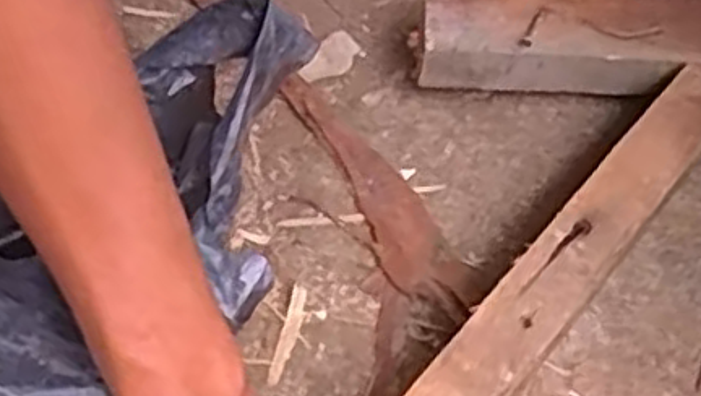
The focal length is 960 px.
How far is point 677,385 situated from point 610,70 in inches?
7.31

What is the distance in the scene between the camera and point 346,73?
633 millimetres

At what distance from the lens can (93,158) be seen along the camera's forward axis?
360mm

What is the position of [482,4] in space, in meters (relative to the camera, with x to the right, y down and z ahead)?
(0.082, -0.121, 0.586)

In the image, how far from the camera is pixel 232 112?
0.460 meters

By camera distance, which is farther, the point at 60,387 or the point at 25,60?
the point at 60,387

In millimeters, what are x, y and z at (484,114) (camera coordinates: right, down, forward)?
(86, -54, 613)

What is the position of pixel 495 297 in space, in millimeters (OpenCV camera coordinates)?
(73, 49, 489)

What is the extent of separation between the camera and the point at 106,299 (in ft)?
1.248

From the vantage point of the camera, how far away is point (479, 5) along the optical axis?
585 millimetres

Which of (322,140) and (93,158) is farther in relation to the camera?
(322,140)

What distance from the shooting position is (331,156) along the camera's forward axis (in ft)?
1.971

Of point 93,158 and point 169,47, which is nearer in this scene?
point 93,158

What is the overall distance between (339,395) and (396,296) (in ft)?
0.215

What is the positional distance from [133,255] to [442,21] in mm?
272

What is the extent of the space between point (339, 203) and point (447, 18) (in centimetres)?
13.1

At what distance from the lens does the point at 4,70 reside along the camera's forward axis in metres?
0.332

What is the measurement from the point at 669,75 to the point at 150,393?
353 mm

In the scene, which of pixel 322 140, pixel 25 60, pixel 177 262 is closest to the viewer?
pixel 25 60

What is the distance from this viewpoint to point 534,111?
0.608 m

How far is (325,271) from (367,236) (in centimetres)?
3.3

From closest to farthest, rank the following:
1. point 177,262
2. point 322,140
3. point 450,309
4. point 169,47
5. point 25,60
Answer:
point 25,60 → point 177,262 → point 169,47 → point 450,309 → point 322,140

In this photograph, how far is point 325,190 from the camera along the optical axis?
0.593 m
